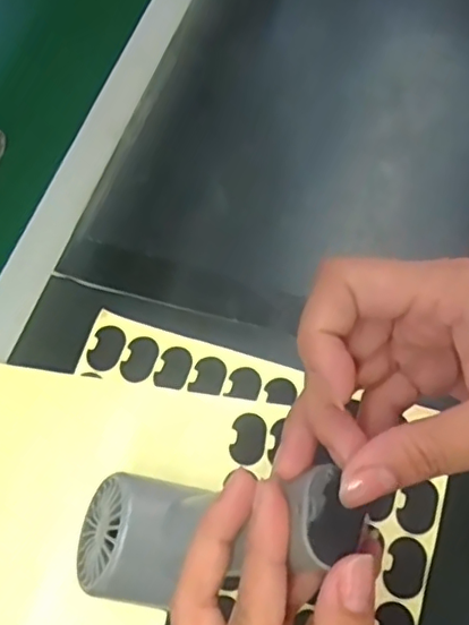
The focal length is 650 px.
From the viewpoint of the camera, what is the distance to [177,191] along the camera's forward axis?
447 mm

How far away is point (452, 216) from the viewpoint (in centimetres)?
43.8

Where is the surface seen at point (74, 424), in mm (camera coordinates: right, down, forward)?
(-92, 64, 376)

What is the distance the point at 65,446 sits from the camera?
371 mm

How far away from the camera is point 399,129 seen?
1.492 ft

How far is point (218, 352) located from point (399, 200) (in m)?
0.166

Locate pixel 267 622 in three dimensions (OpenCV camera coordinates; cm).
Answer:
(1.0, 9.3, 19.9)

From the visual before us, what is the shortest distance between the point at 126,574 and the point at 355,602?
12.4cm

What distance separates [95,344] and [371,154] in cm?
22.7

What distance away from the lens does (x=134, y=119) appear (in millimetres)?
466

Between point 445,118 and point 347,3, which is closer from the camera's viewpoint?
point 445,118

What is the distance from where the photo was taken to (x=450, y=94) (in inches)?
18.44

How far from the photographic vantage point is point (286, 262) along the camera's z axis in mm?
427

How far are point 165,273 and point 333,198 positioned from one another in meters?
0.126

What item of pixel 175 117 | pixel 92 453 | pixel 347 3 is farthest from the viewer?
pixel 347 3

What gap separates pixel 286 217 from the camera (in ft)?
1.439

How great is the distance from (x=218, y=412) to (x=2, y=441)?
123 millimetres

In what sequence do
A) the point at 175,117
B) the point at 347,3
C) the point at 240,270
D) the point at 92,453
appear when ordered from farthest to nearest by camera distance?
1. the point at 347,3
2. the point at 175,117
3. the point at 240,270
4. the point at 92,453

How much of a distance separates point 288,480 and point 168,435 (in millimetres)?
163

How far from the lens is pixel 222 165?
46.0cm

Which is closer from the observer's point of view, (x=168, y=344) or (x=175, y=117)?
(x=168, y=344)

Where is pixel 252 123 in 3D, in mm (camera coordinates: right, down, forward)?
(13, -142, 485)

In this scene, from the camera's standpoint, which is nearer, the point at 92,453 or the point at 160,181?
the point at 92,453
